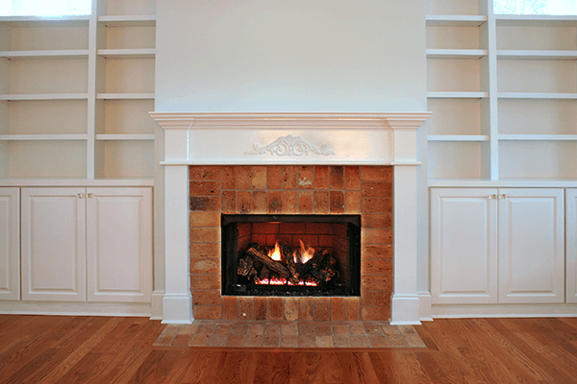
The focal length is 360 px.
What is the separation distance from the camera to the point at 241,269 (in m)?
2.52

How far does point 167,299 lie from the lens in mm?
2355

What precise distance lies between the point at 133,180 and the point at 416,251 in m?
1.94

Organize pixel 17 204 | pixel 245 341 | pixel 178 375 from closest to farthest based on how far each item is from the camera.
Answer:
pixel 178 375 → pixel 245 341 → pixel 17 204

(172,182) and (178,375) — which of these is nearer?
(178,375)

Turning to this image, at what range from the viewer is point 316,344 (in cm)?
205

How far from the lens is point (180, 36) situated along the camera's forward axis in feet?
7.82

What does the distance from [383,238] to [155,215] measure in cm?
153

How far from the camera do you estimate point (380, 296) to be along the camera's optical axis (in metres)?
2.36

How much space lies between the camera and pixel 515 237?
7.91ft

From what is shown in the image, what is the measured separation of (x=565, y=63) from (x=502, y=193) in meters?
1.23

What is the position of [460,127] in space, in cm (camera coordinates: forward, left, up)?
(272, -129, 49)

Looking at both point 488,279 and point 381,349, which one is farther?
point 488,279

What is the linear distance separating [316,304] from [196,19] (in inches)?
80.1

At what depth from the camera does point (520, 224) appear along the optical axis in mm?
2410

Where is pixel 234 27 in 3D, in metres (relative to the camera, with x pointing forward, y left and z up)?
(2.38, 0.36, 1.09)

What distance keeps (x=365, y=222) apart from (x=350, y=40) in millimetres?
1199

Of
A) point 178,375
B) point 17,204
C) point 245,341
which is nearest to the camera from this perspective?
point 178,375

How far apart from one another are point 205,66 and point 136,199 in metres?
1.00

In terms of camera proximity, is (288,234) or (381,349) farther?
(288,234)

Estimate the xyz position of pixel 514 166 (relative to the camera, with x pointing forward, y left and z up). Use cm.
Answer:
(276, -172, 19)

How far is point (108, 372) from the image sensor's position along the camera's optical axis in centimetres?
177

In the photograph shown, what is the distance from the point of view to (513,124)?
9.04ft
